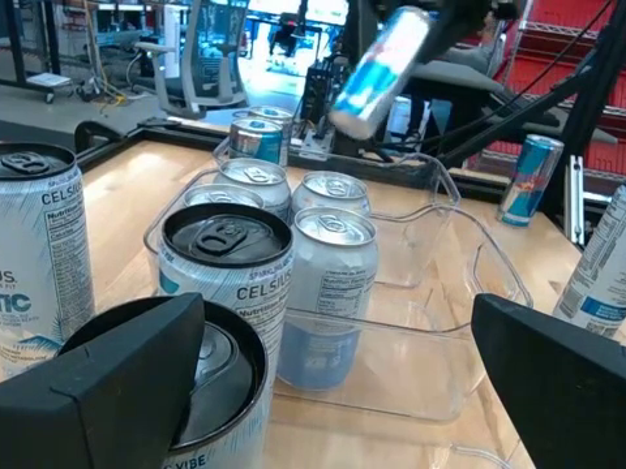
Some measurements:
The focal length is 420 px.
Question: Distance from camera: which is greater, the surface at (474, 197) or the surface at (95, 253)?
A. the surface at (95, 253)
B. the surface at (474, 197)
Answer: B

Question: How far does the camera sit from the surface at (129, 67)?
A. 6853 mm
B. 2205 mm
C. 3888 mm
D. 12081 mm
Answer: C

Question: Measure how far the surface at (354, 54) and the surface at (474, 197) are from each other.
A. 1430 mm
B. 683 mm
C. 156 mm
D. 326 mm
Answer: D

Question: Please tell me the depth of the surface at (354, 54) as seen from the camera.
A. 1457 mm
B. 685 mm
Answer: B

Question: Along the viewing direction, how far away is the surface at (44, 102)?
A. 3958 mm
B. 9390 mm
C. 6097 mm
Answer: A

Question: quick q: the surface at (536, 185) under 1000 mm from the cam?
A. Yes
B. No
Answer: A

